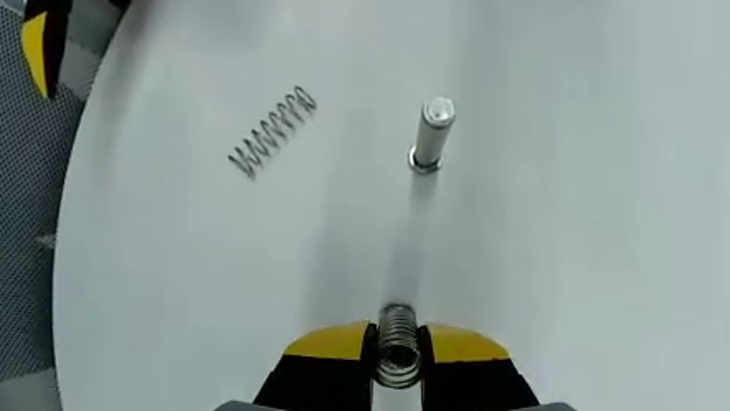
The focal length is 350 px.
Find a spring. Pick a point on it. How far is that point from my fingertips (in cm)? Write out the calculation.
Where the fingertips would meet: at (400, 334), depth ≈ 12.5 cm
Spring: at (298, 108), depth ≈ 18.1 cm
Ahead = object depth - fingertip depth = 18.1 - 12.5 = 5.6 cm
Right of the fingertips ≈ -5.3 cm
Down from the fingertips ≈ -9.7 cm
Distance = sqrt(ahead^2 + right^2 + down^2) = sqrt(5.6^2 + (-5.3)^2 + (-9.7)^2) = 12.4 cm
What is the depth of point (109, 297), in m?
0.155
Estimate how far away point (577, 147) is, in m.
0.174
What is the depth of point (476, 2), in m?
0.199
